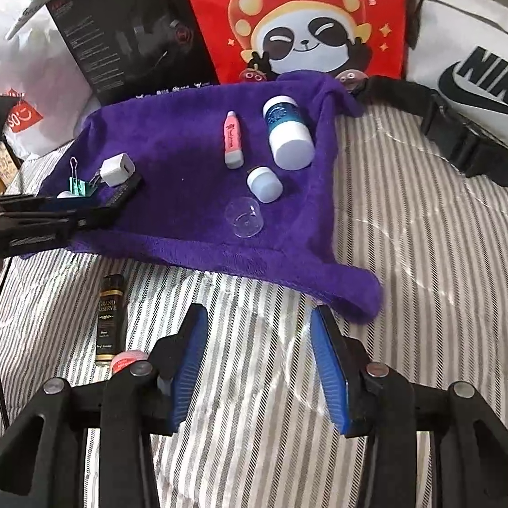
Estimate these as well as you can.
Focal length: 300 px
From the camera, how far is the pink tube near (233, 139)? Measure in centimeters. Return JSON. Answer: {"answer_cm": 28.3}
Who's farther from the camera here, the small white cap or the black box? Return JSON. Answer: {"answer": "black box"}
Report the depth value at the blue-and-white bottle. Measure in centimeters. Return JSON. Answer: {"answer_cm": 23.7}
teleop here, will the small white cap fit between the pads at 1.5 centimeters open? Return JSON. Answer: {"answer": false}
Estimate the true distance between the blue-and-white bottle near (287, 132) and the black box near (137, 33). Measure in centimeters. Return JSON. Answer: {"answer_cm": 25.7}
Depth of the dark gold-labelled tube near (109, 314) from the viewer? Measure in centimeters. Return JSON. Answer: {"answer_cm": 21.6}
